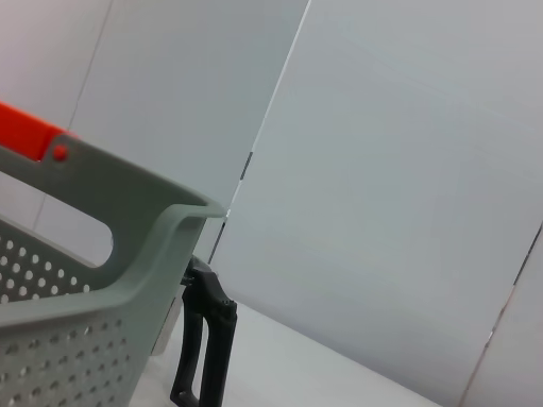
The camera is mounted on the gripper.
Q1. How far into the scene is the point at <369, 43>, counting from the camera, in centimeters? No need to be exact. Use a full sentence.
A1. The point at <369, 43> appears at a camera distance of 84 cm.

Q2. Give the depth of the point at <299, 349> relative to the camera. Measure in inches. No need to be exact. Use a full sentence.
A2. The z-distance from the camera to the point at <299, 349> is 31 in.

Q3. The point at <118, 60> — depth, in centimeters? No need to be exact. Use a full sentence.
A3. The point at <118, 60> has a depth from the camera of 74 cm.

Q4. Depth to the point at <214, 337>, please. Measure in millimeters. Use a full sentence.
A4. The distance from the camera to the point at <214, 337> is 462 mm.

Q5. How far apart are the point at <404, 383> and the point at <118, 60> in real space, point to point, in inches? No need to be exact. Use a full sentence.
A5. The vector from the point at <404, 383> to the point at <118, 60> has a length of 21 in.

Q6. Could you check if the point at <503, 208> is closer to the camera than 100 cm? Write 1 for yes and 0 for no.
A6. 1

